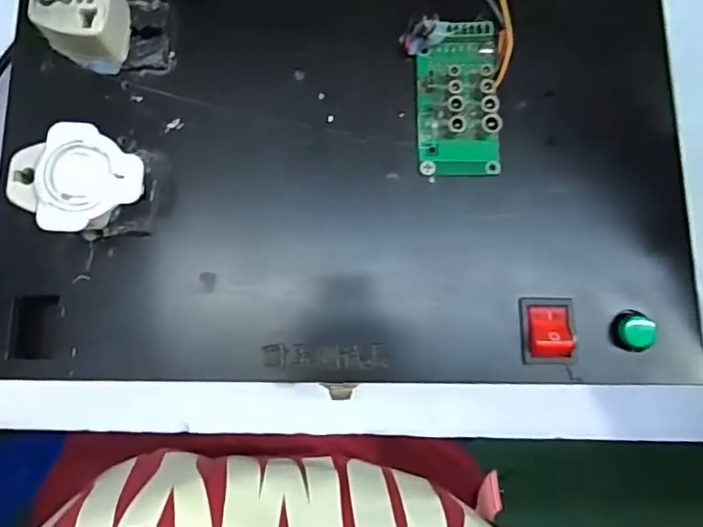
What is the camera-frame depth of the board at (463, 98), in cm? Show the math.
Opposite edges: (457, 21), (460, 176)
True size across the view ≈ 7.8 cm
Size in the image = √((460 - 457)² + (176 - 21)²) = 155 px
Focal length ≈ 580 px
Depth = focal length · true size / size in the image = 580 · 7.8 / 155 = 29.2 cm
